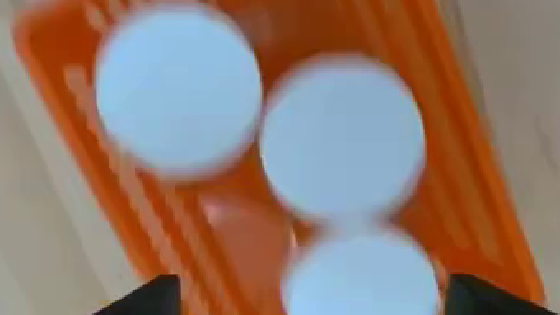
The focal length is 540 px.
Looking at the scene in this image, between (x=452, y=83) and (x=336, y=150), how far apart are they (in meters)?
0.039

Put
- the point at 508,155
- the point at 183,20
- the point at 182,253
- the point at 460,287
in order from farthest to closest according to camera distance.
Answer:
the point at 508,155 > the point at 182,253 > the point at 183,20 > the point at 460,287

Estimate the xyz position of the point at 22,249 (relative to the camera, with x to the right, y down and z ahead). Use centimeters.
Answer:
(-10.9, 3.9, 22.0)

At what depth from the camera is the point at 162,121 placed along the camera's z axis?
0.474ft

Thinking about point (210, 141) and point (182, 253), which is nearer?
point (210, 141)

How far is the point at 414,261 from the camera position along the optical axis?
0.152m

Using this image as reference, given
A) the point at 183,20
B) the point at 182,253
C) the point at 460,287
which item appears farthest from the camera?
the point at 182,253

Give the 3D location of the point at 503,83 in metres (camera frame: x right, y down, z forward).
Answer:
(0.088, -0.029, 0.214)

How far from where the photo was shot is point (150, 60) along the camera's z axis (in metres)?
0.142

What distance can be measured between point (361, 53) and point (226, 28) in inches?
3.22

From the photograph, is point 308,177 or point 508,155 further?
point 508,155

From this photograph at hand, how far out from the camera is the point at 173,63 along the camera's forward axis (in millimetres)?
143

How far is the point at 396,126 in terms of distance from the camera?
0.145m

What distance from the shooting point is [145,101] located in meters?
0.144

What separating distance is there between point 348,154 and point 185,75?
49 mm

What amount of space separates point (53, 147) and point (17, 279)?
2.37 inches

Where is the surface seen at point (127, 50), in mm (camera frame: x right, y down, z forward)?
(-40, -28, 142)

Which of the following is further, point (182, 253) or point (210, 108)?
point (182, 253)

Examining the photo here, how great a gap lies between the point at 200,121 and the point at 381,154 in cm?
5.0

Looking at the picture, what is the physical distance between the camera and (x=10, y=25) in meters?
0.208

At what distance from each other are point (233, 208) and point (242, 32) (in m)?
0.069

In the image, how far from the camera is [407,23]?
6.35 inches

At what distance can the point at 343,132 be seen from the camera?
0.146 m
